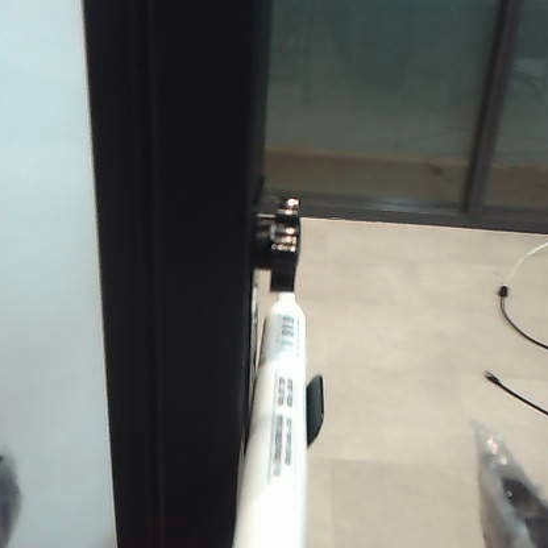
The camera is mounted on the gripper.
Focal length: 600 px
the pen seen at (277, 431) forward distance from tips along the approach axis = 0.04 m
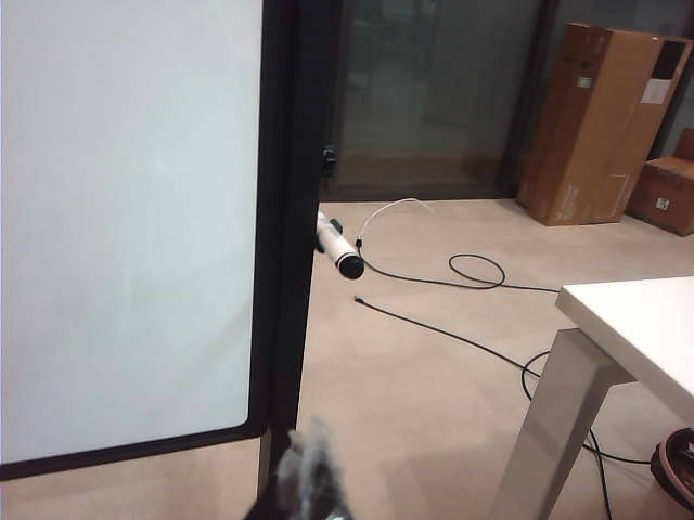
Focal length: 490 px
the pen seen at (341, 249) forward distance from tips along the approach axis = 0.19 m
